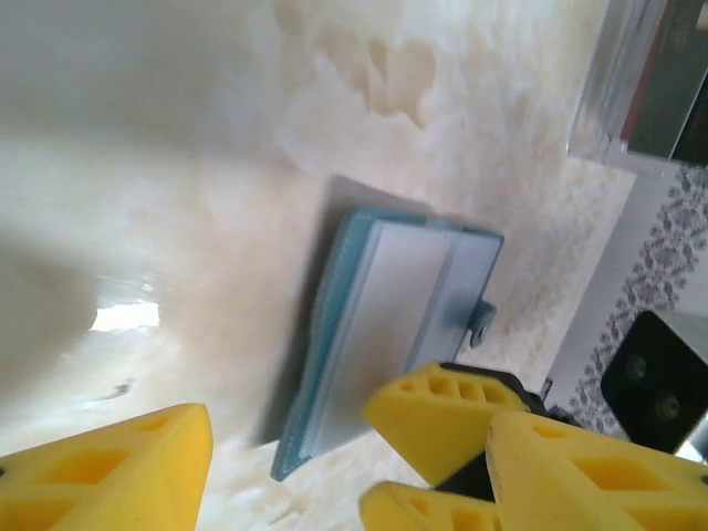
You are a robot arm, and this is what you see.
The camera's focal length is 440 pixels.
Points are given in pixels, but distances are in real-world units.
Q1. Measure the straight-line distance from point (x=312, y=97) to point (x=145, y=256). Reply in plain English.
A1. Between point (x=312, y=97) and point (x=145, y=256), the distance is 0.061 metres.

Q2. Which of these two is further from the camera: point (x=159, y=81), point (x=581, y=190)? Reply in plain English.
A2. Checking point (x=159, y=81) against point (x=581, y=190), the farther from the camera turns out to be point (x=581, y=190).

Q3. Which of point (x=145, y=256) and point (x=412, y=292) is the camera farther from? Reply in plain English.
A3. For point (x=145, y=256) versus point (x=412, y=292), the deeper object is point (x=412, y=292).

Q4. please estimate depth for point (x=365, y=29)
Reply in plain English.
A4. Measured from the camera, point (x=365, y=29) is 0.126 metres away.

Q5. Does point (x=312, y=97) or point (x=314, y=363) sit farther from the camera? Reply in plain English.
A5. Depth comparison of point (x=312, y=97) and point (x=314, y=363): the farther is point (x=314, y=363).

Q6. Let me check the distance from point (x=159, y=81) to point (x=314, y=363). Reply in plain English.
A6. The estimated distance from point (x=314, y=363) to point (x=159, y=81) is 0.097 metres.

